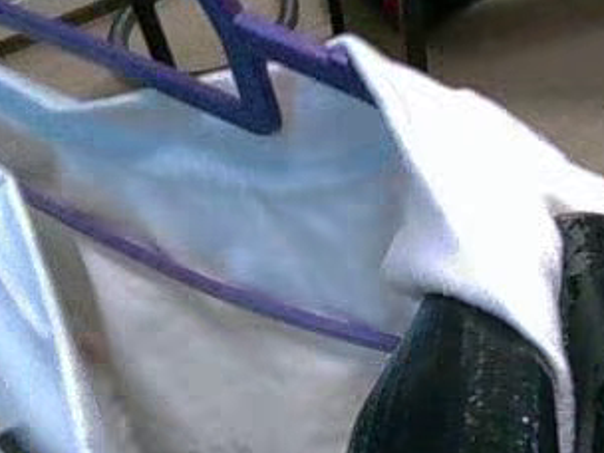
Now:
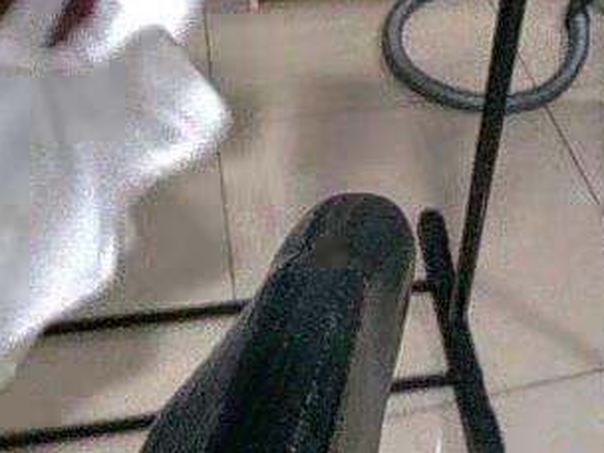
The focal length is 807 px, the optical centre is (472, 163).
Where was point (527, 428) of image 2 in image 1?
hidden
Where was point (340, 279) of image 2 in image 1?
on the gripper
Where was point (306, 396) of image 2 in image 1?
on the gripper
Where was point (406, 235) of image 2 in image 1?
on the gripper
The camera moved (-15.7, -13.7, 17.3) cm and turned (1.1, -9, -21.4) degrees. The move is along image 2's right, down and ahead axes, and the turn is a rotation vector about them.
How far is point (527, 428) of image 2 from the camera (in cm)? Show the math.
Same point in image 1: hidden, so can't triangulate
Depth by eye ≈ 90.5 cm
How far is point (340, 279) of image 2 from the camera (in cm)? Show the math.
Same point in image 1: it moves with the camera, so can't triangulate
Depth by eye ≈ 7.3 cm
